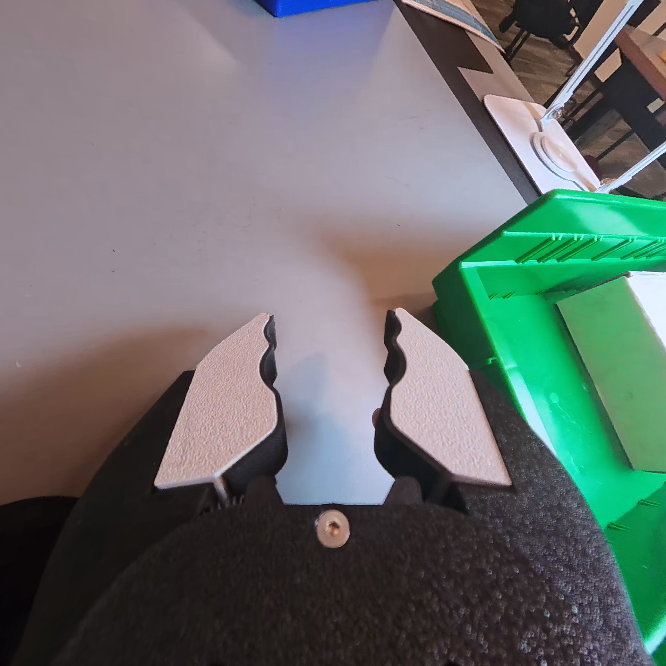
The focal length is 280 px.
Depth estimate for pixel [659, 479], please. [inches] Approx. 9.3 in.
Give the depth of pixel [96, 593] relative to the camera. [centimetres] Approx. 4.5 cm.
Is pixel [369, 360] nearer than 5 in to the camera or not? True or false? False.
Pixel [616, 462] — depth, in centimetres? Approx. 22.6 cm.
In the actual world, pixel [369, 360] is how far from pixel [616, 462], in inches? Approx. 8.9 in.
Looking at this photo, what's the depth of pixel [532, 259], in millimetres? Approx. 193 mm.
